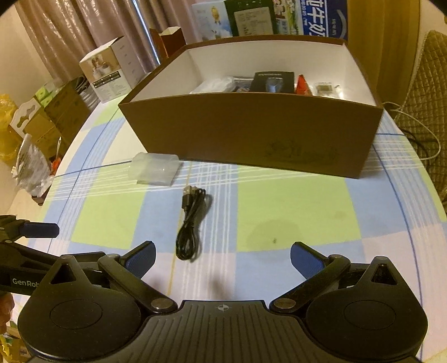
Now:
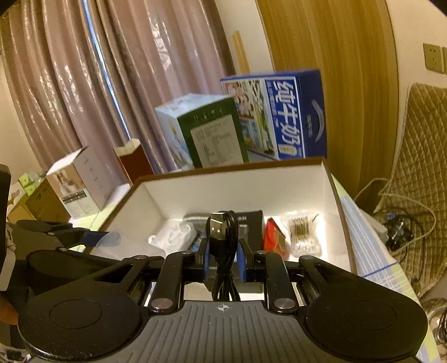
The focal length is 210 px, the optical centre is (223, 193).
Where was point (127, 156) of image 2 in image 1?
[168, 36]
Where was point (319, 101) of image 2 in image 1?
[343, 11]
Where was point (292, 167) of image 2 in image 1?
[320, 42]
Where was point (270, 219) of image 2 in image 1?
[301, 75]
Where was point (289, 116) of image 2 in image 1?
[317, 17]
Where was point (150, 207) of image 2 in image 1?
[191, 70]
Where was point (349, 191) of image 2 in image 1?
hidden
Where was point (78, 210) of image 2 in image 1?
[109, 93]
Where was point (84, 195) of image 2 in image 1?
[118, 76]
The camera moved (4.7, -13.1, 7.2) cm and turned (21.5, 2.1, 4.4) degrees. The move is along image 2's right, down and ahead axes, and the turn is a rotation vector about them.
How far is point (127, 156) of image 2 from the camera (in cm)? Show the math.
Same point in image 1: (168, 36)
Lens distortion: too large to triangulate
Estimated depth: about 47.6 cm
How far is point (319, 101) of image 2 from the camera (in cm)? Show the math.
Same point in image 1: (343, 11)
Lens distortion: too large to triangulate
Estimated depth: about 38.7 cm
